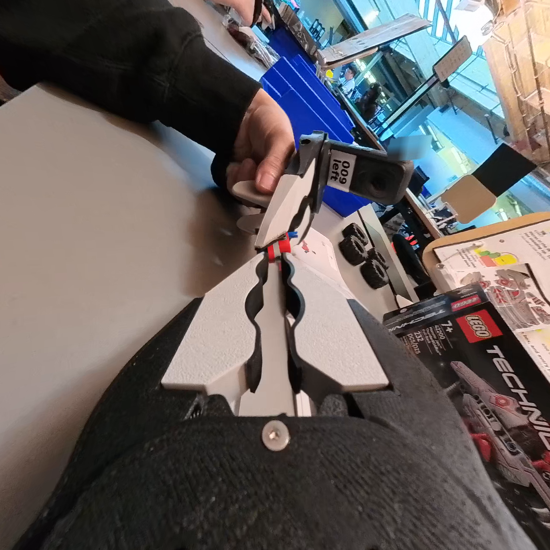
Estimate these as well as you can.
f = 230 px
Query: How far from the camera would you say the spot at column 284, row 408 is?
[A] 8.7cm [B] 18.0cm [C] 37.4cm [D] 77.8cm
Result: B
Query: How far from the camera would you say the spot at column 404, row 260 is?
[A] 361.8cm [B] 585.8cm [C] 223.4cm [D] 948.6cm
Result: C
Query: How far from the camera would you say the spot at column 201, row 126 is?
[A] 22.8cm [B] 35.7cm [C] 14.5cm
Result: A
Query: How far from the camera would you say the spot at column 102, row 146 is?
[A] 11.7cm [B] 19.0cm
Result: B
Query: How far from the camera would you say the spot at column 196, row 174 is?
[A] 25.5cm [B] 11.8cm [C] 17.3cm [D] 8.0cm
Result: A
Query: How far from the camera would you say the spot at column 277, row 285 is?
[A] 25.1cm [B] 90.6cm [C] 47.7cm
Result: A
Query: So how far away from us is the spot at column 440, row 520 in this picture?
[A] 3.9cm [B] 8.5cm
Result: A
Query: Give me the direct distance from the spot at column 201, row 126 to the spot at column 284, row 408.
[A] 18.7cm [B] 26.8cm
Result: B
